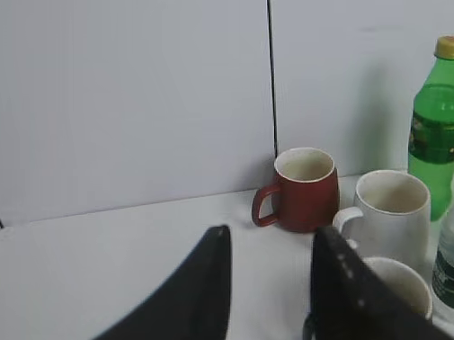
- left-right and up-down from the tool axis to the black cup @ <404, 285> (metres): right 0.131 / down 0.202
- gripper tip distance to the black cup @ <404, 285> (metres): 0.341
